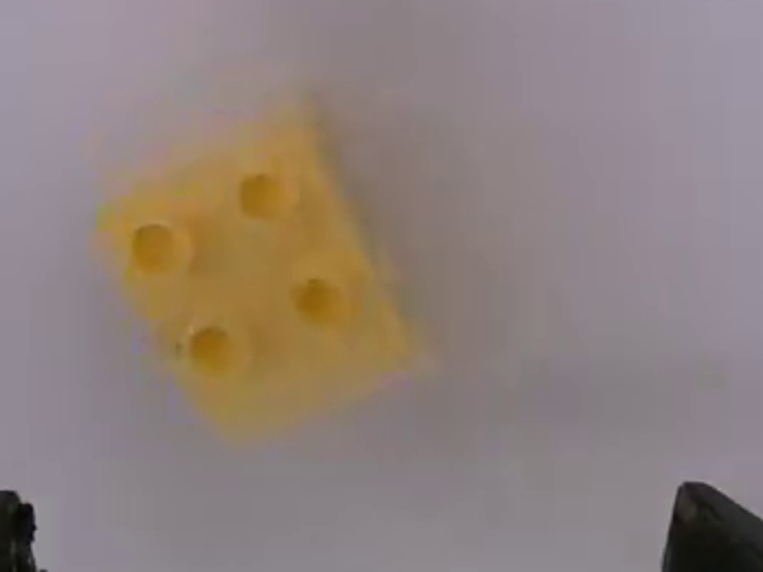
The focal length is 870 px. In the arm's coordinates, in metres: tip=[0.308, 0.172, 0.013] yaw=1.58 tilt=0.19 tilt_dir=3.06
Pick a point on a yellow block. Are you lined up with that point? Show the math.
Yellow block: at (238, 247)
Where the gripper would land: (348, 408)
Gap right in the image ≈ -0.015 m
Gap up in the image ≈ 0.025 m
Image right, in the arm's axes = (cos(yaw), sin(yaw)) = (cos(1.58), sin(1.58)) = (-0.009, 1.000)
Image up, in the arm's axes = (-sin(yaw), cos(yaw)) = (-1.000, -0.009)
Move = gap right · image right + gap up · image up = -0.015 · (-0.009, 1.000) + 0.025 · (-1.000, -0.009) = (-0.025, -0.015) m
Goal = tip + move = (0.308, 0.172) + (-0.025, -0.015) = (0.283, 0.157) m
Length of the move = √((-0.025)² + (-0.015)²) = 0.029 m
Lined up (within 0.02 m)? 0.029 ≥ 0.02, so no
